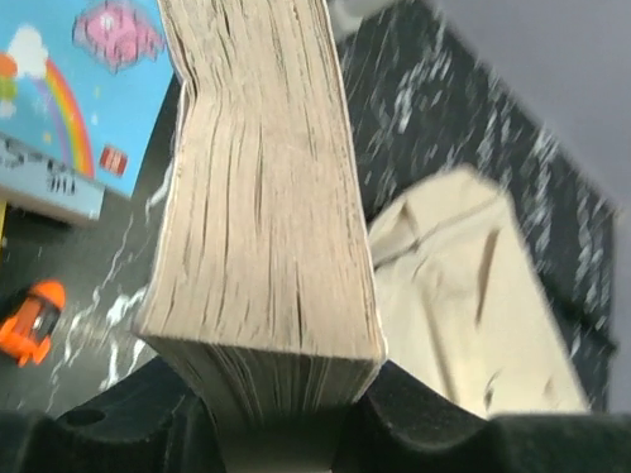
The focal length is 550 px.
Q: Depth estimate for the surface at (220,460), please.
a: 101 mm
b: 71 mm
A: a
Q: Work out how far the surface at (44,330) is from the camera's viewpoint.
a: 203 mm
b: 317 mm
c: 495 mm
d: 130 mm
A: b
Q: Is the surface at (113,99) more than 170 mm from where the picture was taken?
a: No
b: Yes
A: b
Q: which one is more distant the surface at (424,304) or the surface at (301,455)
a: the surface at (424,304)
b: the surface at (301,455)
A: a
